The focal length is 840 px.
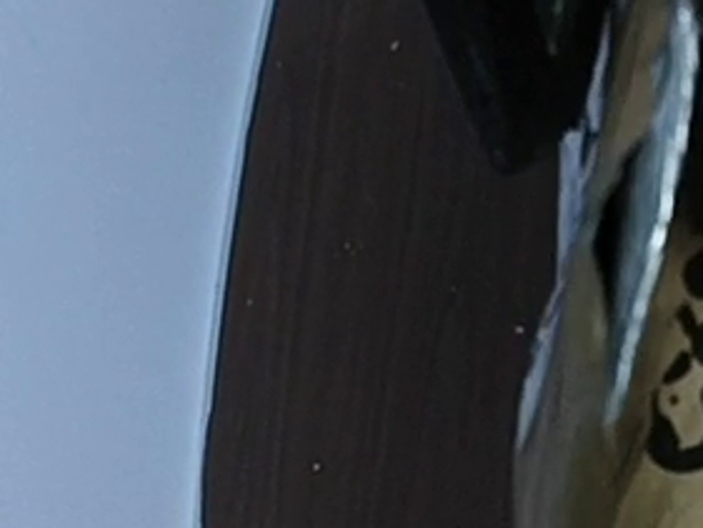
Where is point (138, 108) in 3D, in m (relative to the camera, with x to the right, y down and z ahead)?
(-0.169, -0.120, 0.644)

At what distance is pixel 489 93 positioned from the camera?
0.095 meters

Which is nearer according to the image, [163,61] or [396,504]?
[396,504]

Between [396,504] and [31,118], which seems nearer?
[396,504]

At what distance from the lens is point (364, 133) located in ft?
1.836

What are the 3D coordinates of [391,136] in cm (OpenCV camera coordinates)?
(2.5, -8.2, 53.8)

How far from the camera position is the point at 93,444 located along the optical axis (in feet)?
1.998

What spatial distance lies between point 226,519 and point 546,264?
12.83 inches

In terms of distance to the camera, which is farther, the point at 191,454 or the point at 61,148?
the point at 191,454

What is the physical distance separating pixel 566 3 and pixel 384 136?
1.465 ft

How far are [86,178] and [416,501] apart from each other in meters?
0.343

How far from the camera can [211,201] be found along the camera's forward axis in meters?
0.684

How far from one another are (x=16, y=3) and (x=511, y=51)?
0.579 metres

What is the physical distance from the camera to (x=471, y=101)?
0.318 feet

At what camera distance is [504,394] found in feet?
1.417

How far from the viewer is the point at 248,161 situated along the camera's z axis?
664 millimetres

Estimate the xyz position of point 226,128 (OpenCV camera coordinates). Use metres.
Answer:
(-0.106, -0.111, 0.695)

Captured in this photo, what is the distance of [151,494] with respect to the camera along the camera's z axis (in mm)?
636

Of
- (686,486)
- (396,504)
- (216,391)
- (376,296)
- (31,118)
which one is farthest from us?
(216,391)

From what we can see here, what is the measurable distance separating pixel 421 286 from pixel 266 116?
23.6 centimetres

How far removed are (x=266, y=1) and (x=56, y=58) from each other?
20.0 cm

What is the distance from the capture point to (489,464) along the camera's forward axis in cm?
43.1

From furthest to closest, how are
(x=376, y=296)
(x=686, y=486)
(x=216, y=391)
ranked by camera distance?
(x=216, y=391) → (x=376, y=296) → (x=686, y=486)
